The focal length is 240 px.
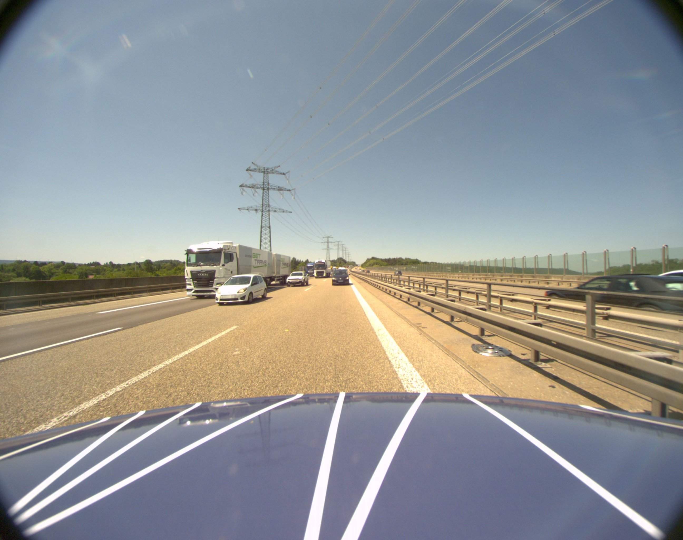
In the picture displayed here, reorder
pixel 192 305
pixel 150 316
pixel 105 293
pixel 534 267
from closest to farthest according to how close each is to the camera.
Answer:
pixel 150 316 < pixel 192 305 < pixel 105 293 < pixel 534 267

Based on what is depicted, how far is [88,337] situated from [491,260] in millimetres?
45741

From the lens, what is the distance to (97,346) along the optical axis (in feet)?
19.2

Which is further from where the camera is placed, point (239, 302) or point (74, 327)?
point (239, 302)

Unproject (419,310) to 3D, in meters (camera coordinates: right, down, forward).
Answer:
(2.69, 1.34, 8.49)

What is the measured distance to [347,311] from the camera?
9.33 m

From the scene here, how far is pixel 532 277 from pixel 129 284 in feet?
139

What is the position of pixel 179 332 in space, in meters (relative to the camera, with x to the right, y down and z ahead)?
(-4.78, 1.73, 7.01)

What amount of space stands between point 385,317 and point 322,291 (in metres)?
11.0

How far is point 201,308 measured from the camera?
38.8ft

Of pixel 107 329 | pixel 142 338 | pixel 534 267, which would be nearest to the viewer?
pixel 142 338

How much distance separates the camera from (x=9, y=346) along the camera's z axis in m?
6.08

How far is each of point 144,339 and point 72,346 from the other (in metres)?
1.63

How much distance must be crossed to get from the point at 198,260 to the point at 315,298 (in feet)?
28.1

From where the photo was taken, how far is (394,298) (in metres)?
12.1

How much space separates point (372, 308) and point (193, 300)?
12.1m

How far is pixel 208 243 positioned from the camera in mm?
16391

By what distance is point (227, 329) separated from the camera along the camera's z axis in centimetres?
711

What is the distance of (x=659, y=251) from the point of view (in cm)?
1840

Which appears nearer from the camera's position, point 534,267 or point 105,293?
point 105,293

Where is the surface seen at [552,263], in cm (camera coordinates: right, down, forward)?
(2444, -105, 2801)

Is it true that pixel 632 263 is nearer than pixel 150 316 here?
No

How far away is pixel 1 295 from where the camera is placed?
1153cm
